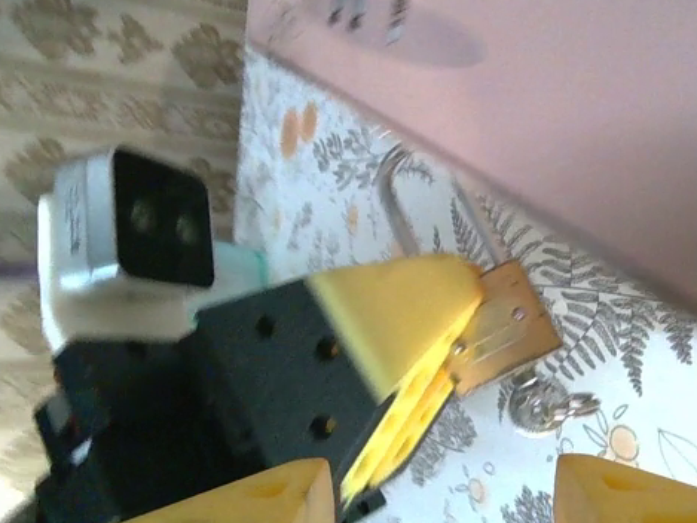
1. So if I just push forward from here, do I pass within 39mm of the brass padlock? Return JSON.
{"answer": true}
